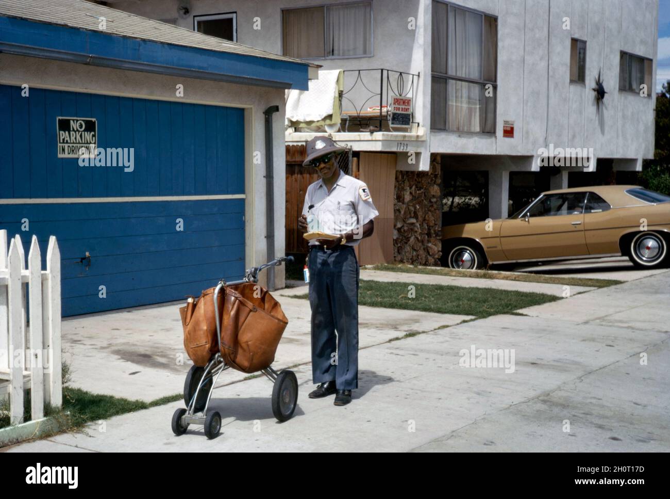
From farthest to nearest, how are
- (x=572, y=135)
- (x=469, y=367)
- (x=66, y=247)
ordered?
(x=572, y=135) → (x=66, y=247) → (x=469, y=367)

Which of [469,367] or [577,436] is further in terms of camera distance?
[469,367]

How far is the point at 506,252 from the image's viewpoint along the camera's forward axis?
1617cm

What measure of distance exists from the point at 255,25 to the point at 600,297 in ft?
31.1

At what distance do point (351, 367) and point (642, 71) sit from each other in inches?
853

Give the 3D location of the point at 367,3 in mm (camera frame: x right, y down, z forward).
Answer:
(627, -4710, 16547)

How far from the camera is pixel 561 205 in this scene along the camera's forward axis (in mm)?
15906

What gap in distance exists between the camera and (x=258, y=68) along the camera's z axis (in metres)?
11.5

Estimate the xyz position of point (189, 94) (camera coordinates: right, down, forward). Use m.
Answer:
(-1.86, -1.99, 11.05)

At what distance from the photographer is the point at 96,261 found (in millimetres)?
10055

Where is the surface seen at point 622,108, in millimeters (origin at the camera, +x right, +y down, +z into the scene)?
(7958, -3904, 23875)

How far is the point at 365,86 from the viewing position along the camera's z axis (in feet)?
54.0

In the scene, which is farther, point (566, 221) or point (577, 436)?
point (566, 221)

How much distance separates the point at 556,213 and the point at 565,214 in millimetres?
184

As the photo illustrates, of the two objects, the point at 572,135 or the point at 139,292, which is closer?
the point at 139,292

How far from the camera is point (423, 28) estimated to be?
15969 millimetres

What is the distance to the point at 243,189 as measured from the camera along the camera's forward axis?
39.5ft

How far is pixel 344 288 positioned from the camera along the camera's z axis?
6383 millimetres

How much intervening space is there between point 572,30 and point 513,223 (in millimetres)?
7333

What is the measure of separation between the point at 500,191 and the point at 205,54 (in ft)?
35.7

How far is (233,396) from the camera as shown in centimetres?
665

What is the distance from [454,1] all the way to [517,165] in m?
4.59
